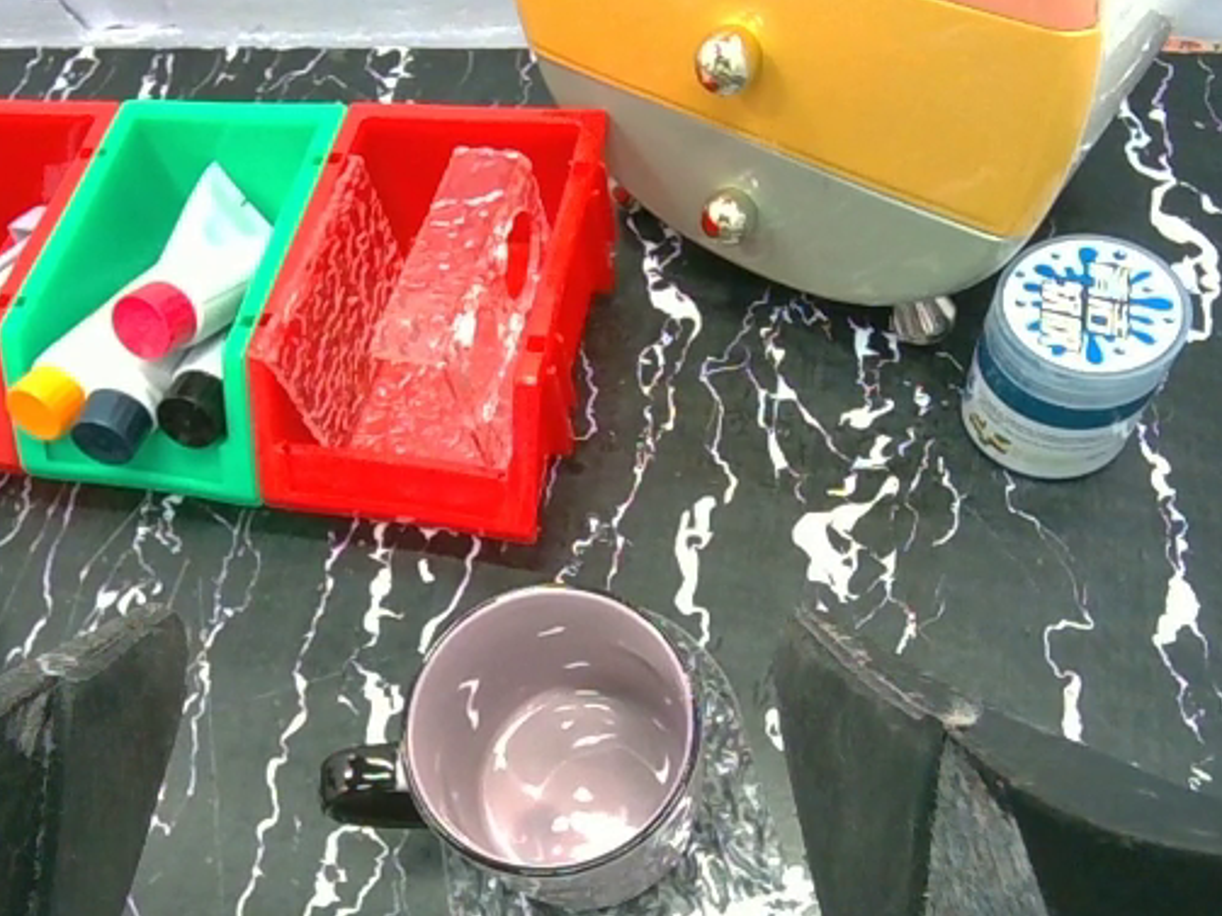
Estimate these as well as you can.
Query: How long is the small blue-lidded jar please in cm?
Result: around 9.0 cm
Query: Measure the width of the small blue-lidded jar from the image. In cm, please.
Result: around 6.1 cm
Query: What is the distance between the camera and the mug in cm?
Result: around 39.3 cm
